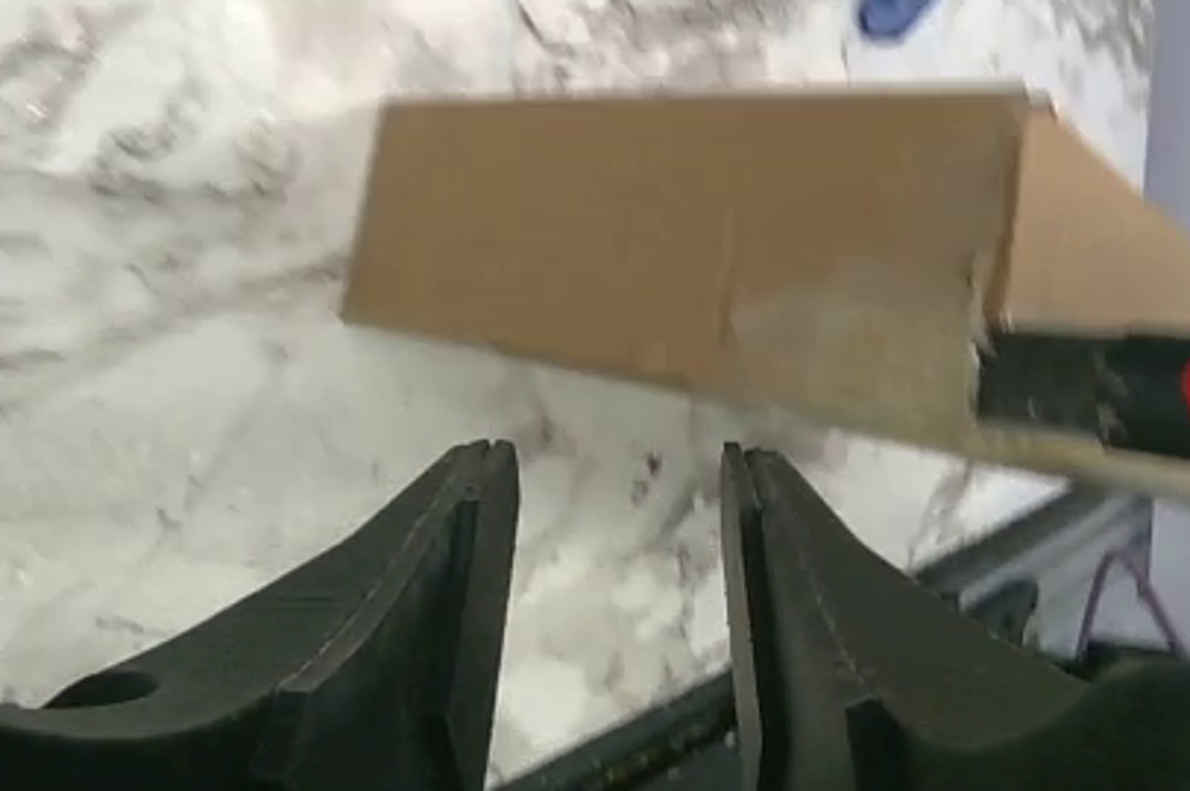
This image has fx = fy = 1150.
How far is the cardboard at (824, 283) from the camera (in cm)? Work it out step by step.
True size: about 6.3 cm
Edge pixels: (795, 412), (868, 92)
Apparent size = sqrt((868 - 795)^2 + (412 - 92)^2) = 328 px
Distance from the camera = focal length * true size / apparent size = 1150 * 6.3 / 328 = 22.1 cm
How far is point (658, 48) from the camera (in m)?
0.394
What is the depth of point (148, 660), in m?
0.079
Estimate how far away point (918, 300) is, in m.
0.208
